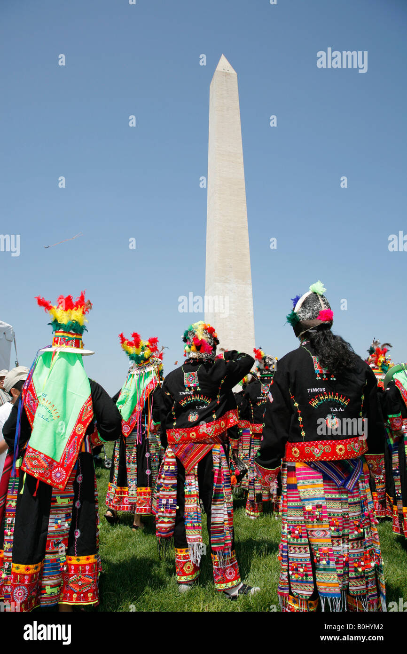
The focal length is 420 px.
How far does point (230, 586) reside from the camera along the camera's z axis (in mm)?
3262

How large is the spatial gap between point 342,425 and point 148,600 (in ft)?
7.10

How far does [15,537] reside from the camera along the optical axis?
2.73 meters

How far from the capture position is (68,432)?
291 cm

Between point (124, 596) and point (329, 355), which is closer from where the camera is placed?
point (329, 355)

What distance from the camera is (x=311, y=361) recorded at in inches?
102

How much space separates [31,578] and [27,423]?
3.24ft

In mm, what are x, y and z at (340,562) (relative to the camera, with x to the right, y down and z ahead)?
(758, 1306, 2305)

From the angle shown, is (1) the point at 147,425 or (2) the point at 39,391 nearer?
(2) the point at 39,391

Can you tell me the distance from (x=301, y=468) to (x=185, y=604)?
1615mm

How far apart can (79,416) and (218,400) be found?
122 centimetres

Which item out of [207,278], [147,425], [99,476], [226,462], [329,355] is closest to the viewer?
[329,355]

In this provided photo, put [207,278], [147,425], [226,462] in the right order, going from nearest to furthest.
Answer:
[226,462] → [147,425] → [207,278]

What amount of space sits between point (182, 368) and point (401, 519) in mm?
2878

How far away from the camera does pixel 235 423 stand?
379cm

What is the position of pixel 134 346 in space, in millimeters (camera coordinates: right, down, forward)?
(-982, 276, 5879)

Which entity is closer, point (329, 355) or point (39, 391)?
point (329, 355)

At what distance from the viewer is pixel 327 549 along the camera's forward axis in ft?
7.61

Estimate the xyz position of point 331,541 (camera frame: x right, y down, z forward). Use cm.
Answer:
(72, 120, 233)

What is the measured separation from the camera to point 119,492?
17.9 feet

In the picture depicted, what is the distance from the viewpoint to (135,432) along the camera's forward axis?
5594 mm

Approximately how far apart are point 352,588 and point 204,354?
2060 mm

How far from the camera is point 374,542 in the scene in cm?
243
